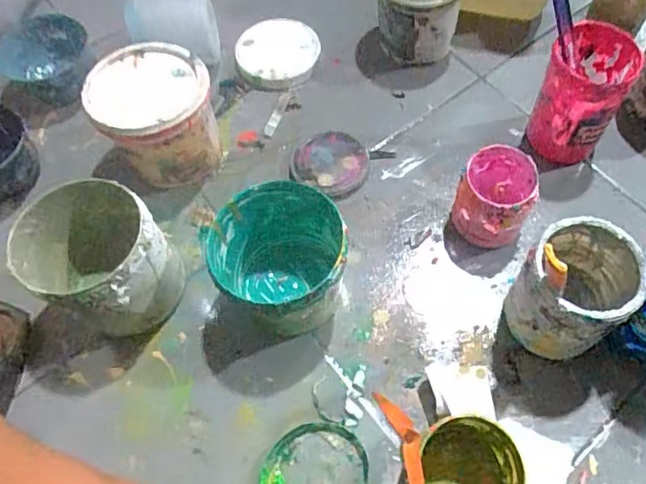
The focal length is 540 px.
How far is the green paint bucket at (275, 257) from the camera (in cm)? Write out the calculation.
Endpoints: (283, 179), (283, 336)
Real size: about 15.9 cm
Apparent size = 336 - 179 = 157 px
Depth = focal length * real size / apparent size = 540 * 15.9 / 157 = 54.7 cm
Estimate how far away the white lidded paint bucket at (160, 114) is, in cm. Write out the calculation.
Endpoints: (154, 41), (154, 186)
Real size: about 16.8 cm
Apparent size = 186 - 41 = 145 px
Depth = focal length * real size / apparent size = 540 * 16.8 / 145 = 62.6 cm
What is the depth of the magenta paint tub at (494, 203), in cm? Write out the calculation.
Endpoints: (494, 144), (494, 248)
Real size: about 12.0 cm
Apparent size = 248 - 144 = 104 px
Depth = focal length * real size / apparent size = 540 * 12.0 / 104 = 62.3 cm
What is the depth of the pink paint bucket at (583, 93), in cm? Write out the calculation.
Endpoints: (619, 28), (540, 160)
Real size: about 18.9 cm
Apparent size = sqrt((619 - 540)^2 + (160 - 28)^2) = 154 px
Depth = focal length * real size / apparent size = 540 * 18.9 / 154 = 66.3 cm
